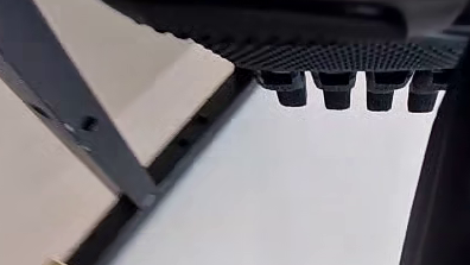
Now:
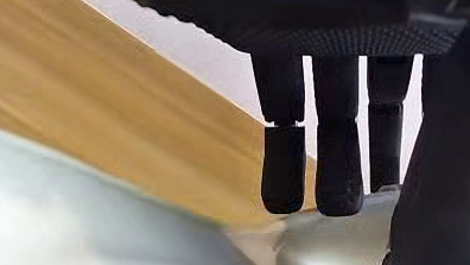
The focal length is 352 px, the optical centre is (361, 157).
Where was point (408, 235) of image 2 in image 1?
on the gripper
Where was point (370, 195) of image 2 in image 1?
out of view
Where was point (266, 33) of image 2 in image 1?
on the gripper
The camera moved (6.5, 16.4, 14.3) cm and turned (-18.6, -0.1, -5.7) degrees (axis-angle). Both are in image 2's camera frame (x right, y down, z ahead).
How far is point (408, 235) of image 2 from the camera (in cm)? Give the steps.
In image 1: it moves with the camera, so can't triangulate
Estimated depth: about 6.4 cm
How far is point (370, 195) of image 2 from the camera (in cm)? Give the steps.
In image 1: out of view, so can't triangulate
Estimated depth: about 10.9 cm
